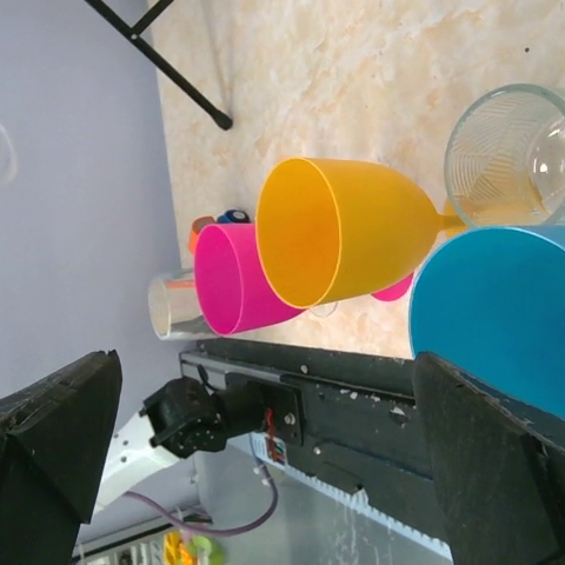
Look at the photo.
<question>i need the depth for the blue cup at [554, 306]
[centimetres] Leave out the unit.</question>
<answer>23.5</answer>
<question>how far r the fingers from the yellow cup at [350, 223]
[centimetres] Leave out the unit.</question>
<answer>11.7</answer>
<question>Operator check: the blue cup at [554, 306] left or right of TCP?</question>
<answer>right</answer>
